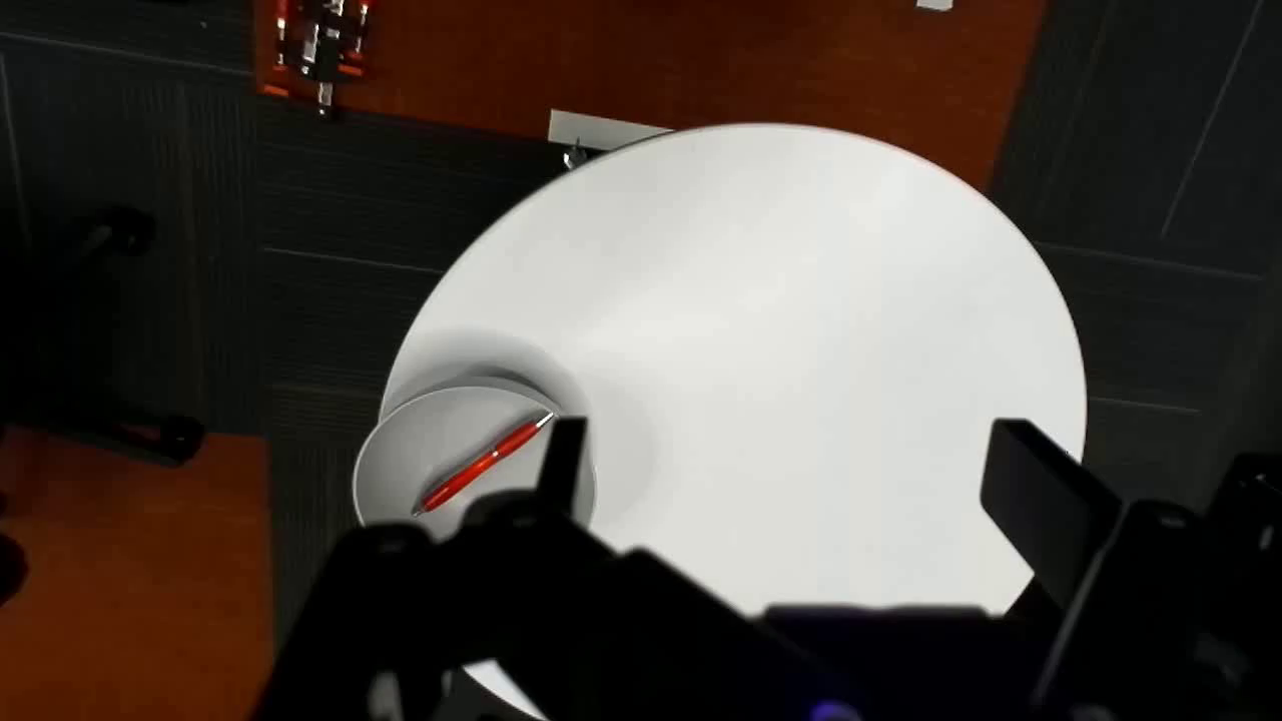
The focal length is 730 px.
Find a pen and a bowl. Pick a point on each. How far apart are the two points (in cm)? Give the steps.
Pen: at (484, 465), depth ≈ 56.1 cm
Bowl: at (396, 457), depth ≈ 54.5 cm
Offset across the image ≈ 6.2 cm
Depth offset = 56.1 - 54.5 = 1.6 cm
Total distance = √(offset across the image² + depth offset²) = √(6.2² + 1.6²) = 6.4 cm
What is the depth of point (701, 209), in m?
0.530
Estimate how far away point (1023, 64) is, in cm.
122.1
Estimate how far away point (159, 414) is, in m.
1.341
